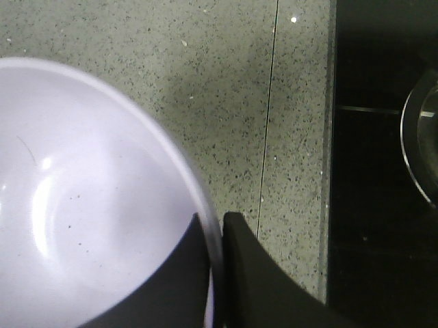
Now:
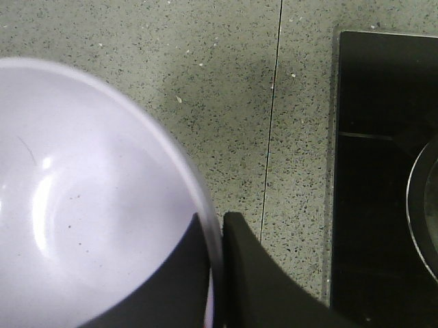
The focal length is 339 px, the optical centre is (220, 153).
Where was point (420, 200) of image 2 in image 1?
[414, 129]
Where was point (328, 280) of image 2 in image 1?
[327, 205]
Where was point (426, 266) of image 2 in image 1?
[420, 189]
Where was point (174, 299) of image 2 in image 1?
on the gripper
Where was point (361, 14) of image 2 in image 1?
out of view
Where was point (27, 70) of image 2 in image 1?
moved
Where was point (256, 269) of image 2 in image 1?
on the gripper
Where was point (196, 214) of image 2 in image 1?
on the gripper
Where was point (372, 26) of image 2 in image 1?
out of view
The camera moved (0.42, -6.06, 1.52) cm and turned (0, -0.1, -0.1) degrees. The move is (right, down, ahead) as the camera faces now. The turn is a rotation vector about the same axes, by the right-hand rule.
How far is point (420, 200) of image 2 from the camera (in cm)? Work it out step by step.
Match in image 1: (414, 129)
Lens distortion: small
Corrected for the turn = (414, 129) rotated by (0, 0.1, 0.1) degrees = (415, 129)
Shift in y = 129 − 200 = -71 px
Pixels from centre = 129 − 153 = -24 px
Depth = (focal length × move down − pixels from centre × move ahead) / shift = (339 × (-6.06) − (-24) × 1.52) / (-71) = (-2054.34 − (-36.48)) / (-71) = -2017.86 / (-71) = 28.4 cm
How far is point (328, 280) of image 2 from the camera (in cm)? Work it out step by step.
Match in image 1: (327, 205)
Lens distortion: small
Corrected for the turn = (327, 205) rotated by (0, 0.1, 0.1) degrees = (328, 205)
Shift in y = 205 − 280 = -75 px
Pixels from centre = 205 − 153 = 52 px
Depth = (focal length × move down − pixels from centre × move ahead) / shift = (339 × (-6.06) − 52 × 1.52) / (-75) = (-2054.34 − 79.04) / (-75) = -2133.38 / (-75) = 28.4 cm
